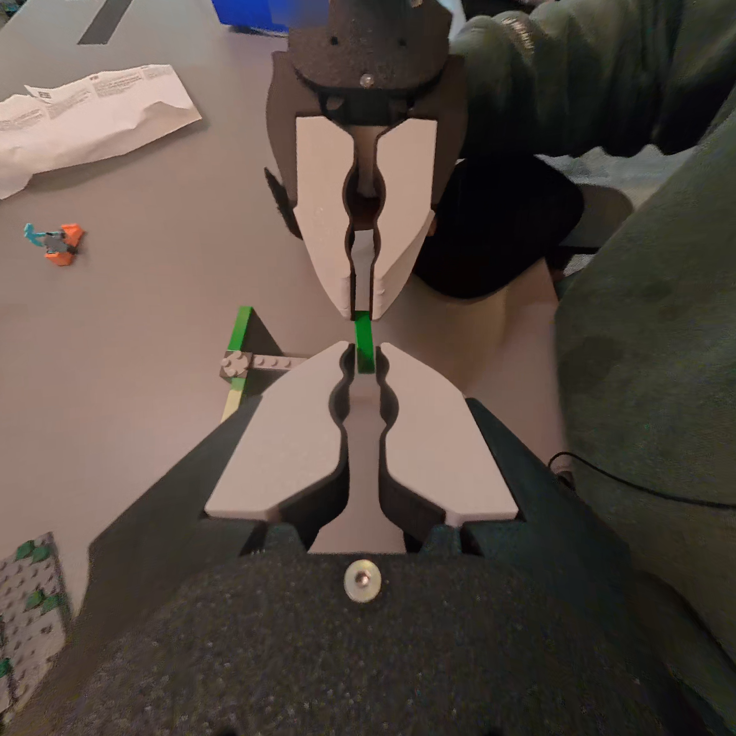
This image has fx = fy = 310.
Q1. camera to the green bar at <364, 346> distance pls
(in millimetres)
A1. Roughly 145 millimeters.

Q2. Does the wedge assembly at <243, 358> appear deeper in the image than the surface at <7, 283>?
A2. No.

Q3. Estimate depth: the surface at <110, 454>. (in millimetres)
A3. Roughly 229 millimeters.

Q4. Need to know the nearer one: the surface at <434, 128> or the surface at <122, 172>.
A4. The surface at <434, 128>.

Q5. Is the surface at <462, 205> nearer the camera than the surface at <660, 505> is?
A5. No.

Q6. What's the camera depth reading for the surface at <673, 596>? (in millimetres)
A6. Roughly 148 millimeters.

Q7. In three-dimensional space, how far apart are the surface at <434, 128> and the wedge assembly at <243, 358>? (in millimetres)
A7. Roughly 152 millimeters.

